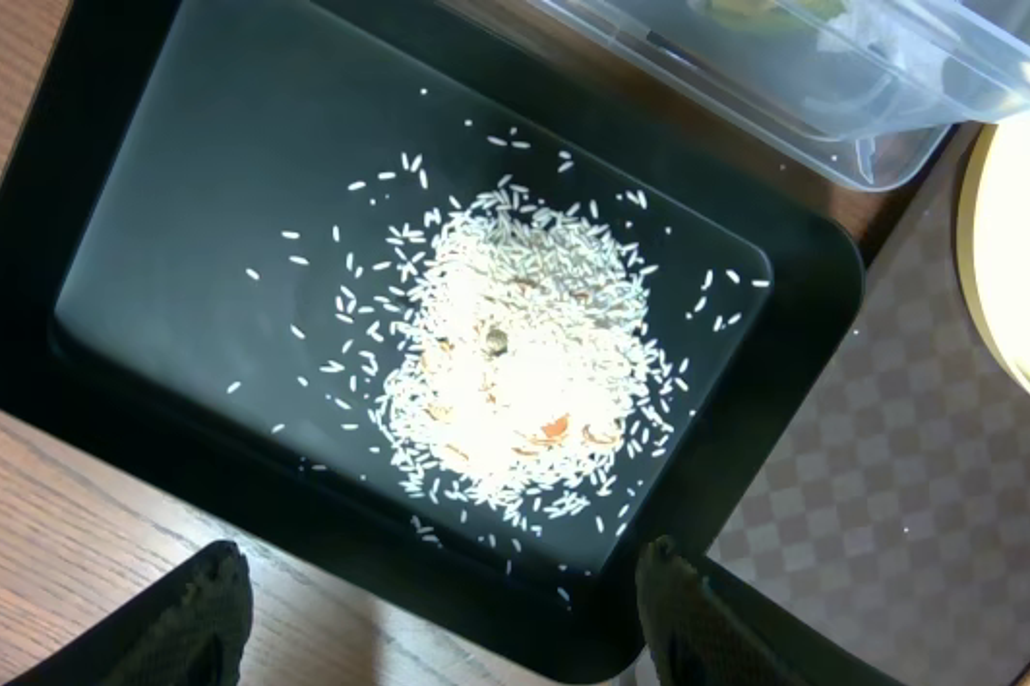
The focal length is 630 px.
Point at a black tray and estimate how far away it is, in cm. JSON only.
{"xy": [113, 320], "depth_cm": 25.1}
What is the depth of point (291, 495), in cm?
25.3
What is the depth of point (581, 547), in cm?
26.3
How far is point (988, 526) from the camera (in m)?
0.257
